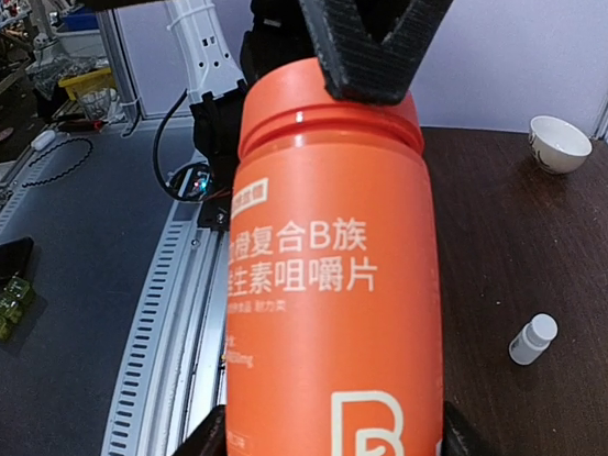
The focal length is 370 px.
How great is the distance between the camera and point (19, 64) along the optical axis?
113.42 inches

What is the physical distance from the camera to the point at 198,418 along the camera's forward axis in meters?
0.315

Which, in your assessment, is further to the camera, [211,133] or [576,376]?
[211,133]

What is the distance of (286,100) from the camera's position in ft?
0.258

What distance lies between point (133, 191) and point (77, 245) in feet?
0.407

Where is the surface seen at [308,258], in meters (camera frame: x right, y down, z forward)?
(0.001, 0.006, 0.068)

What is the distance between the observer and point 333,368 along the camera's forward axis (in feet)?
0.203

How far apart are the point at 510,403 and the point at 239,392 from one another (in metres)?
0.347

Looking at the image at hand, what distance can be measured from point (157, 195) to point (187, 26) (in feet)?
0.839

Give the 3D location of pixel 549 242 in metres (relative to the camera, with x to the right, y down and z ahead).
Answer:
(0.335, 0.021, 0.434)

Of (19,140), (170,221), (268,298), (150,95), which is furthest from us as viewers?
(19,140)

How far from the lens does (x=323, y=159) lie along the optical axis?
0.237 feet

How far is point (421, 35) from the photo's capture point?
80 millimetres

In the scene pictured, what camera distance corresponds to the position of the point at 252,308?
7.1 centimetres

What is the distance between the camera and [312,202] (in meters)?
0.070

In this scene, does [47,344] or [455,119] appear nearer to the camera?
[47,344]

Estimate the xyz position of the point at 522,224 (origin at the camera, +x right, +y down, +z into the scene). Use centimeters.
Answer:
(30.5, -0.4, 46.0)

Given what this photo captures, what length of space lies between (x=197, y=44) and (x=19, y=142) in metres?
2.823

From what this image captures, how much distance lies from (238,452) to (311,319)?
0.110 feet

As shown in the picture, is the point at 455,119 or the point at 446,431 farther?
the point at 455,119

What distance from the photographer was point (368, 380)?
6.2 centimetres

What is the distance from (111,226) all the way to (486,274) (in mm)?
507

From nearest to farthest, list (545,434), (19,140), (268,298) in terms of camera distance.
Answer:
(268,298) < (545,434) < (19,140)
